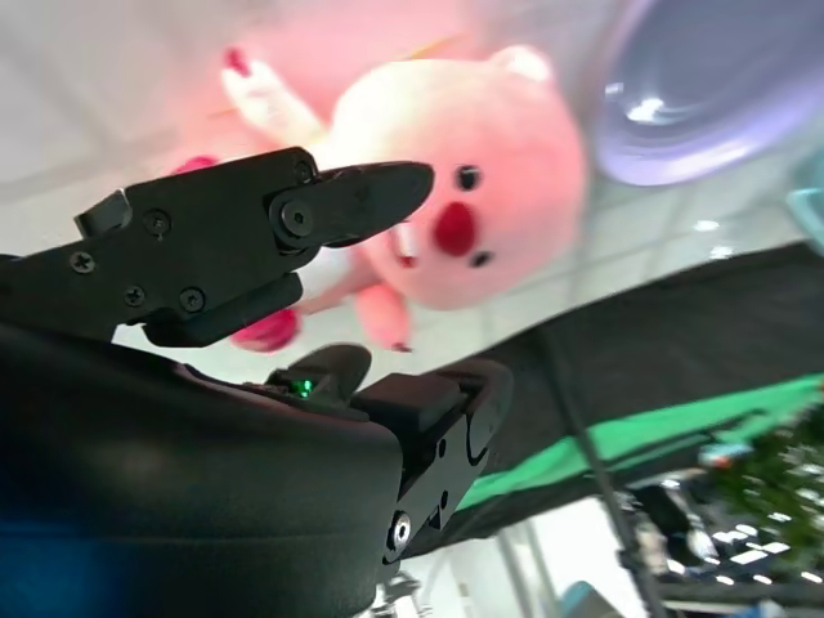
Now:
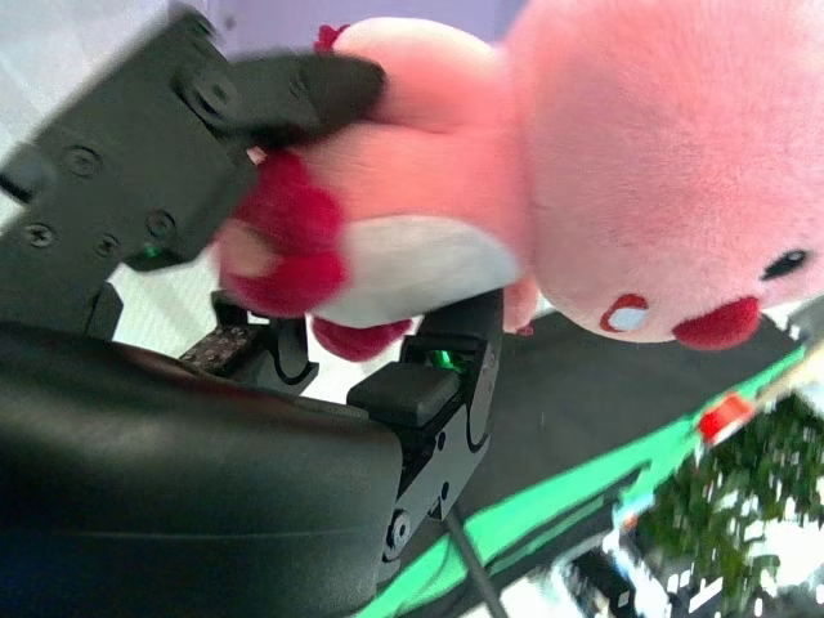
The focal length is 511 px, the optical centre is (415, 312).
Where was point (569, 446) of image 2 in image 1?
[693, 380]
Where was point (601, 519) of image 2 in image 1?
[691, 454]
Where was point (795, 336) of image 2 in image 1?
out of view
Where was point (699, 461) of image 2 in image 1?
[787, 426]
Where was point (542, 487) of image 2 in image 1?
[662, 411]
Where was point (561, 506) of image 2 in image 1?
[669, 433]
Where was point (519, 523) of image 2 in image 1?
[629, 439]
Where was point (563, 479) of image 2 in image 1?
[681, 408]
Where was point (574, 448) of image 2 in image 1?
[698, 383]
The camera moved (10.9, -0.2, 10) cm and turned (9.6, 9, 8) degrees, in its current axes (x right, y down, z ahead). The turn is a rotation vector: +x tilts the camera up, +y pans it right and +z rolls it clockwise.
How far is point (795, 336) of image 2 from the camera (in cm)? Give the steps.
Same point in image 1: out of view, so can't triangulate
Depth by eye ≈ 82.7 cm
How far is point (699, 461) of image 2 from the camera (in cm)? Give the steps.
Same point in image 1: (787, 426)
Lens distortion: small
Corrected for the turn = (787, 426) rotated by (-9.6, -9, -8) degrees = (705, 458)
Shift in x = 705 − 699 = 6 px, too small to triangulate
Depth by eye ≈ 355.0 cm
